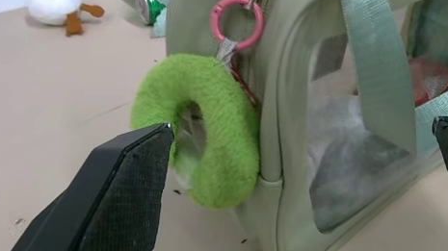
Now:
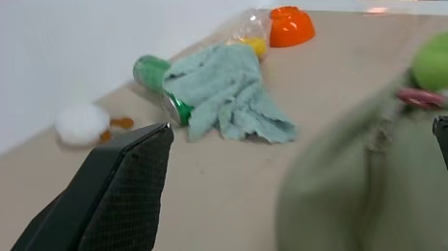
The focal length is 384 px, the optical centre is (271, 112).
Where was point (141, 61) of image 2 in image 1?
out of view
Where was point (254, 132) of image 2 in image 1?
hidden
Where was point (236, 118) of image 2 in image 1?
hidden
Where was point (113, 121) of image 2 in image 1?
[83, 6]
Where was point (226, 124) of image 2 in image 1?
hidden
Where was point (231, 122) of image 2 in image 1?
hidden
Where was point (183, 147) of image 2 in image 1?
[145, 39]
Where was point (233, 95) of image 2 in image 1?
hidden
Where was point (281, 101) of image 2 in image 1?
hidden
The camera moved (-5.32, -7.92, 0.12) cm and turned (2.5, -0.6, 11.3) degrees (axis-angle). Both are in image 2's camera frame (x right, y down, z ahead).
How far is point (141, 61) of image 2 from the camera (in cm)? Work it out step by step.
Match in image 1: out of view, so can't triangulate
Depth ~ 60.8 cm
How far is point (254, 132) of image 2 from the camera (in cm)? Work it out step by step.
Match in image 1: hidden, so can't triangulate
Depth ~ 46.4 cm
